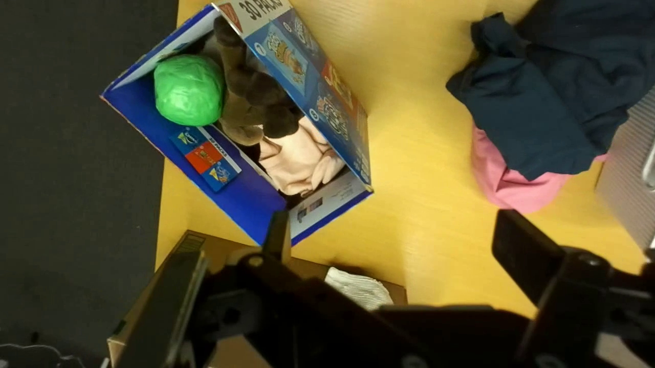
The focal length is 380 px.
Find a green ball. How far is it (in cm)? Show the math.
Position in the image: (189, 90)
Edges: (189, 54), (189, 126)
Size in pixels = 126 - 54 = 72 px
Actual size ≈ 7.4 cm
Distance from the camera = focal length * actual size / size in pixels = 380 * 7.4 / 72 = 39.1 cm
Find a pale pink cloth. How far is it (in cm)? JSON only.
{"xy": [297, 158], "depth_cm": 49.8}
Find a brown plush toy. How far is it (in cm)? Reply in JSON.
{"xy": [256, 94], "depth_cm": 34.7}
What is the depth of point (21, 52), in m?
1.403
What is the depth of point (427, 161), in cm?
61.4
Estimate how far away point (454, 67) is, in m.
0.537
